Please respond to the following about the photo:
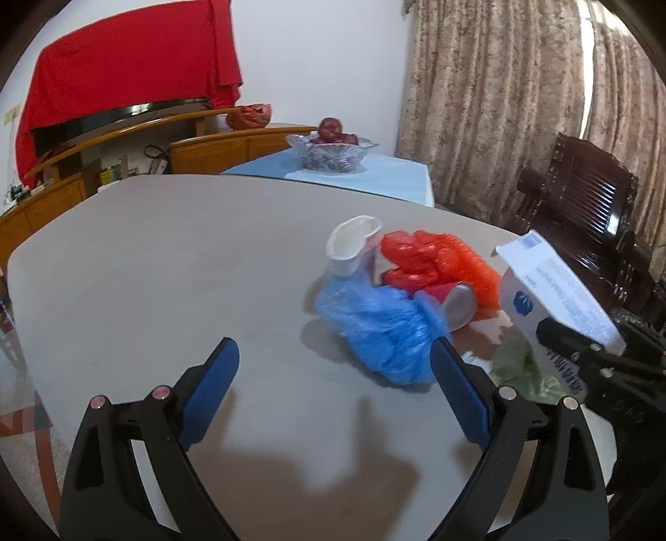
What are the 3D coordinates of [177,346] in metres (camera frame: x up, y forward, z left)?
(-0.064, 0.189, 0.139)

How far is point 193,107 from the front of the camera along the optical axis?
3.221 feet

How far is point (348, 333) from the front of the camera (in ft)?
0.594

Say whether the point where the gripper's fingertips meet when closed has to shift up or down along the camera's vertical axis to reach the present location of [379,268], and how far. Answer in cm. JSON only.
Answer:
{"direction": "up", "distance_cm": 4.1}

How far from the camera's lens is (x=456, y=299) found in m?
0.208

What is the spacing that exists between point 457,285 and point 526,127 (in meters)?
2.036

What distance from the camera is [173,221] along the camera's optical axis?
387 millimetres

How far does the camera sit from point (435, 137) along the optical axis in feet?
6.436

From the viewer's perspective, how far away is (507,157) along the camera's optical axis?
1523 mm

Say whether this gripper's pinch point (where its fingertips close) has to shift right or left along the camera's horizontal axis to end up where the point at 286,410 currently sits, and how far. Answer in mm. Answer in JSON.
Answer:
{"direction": "left", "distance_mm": 34}

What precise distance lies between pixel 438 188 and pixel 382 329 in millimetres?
2363

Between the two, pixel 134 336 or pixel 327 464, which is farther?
pixel 134 336

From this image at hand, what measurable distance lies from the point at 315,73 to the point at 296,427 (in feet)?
6.898

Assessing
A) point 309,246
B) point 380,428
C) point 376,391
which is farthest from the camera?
point 309,246

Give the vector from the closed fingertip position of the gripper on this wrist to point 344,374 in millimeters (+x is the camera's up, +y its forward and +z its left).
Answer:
(-44, 59, -8)

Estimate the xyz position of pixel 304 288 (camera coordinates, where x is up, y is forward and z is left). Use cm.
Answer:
(-1.6, 27.0, 3.2)

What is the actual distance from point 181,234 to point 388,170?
2.094 feet

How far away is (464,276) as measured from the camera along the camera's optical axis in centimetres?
23.4

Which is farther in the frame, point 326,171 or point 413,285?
point 326,171

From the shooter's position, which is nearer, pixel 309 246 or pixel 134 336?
pixel 134 336

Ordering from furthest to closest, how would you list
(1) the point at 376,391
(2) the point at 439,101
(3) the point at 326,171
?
(2) the point at 439,101 → (3) the point at 326,171 → (1) the point at 376,391

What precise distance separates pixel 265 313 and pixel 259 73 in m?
1.754

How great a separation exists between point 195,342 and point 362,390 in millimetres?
147

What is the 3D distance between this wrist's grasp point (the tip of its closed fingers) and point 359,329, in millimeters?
51

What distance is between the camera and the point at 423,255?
22.2 centimetres

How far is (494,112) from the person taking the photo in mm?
1447

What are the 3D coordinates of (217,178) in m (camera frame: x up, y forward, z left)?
(0.253, 0.598, 0.314)
